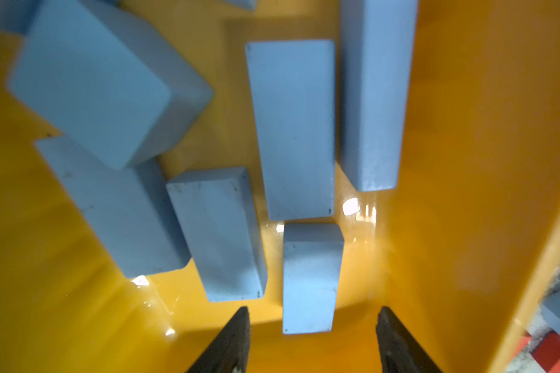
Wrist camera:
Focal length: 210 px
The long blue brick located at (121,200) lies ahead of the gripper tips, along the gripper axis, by 0.009 m.
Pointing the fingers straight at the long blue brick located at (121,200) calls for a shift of 0.071 m to the left and 0.050 m up.
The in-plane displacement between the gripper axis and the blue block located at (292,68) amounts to 0.006 m to the left and 0.091 m up.
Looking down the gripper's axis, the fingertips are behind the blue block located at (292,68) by 0.014 m.
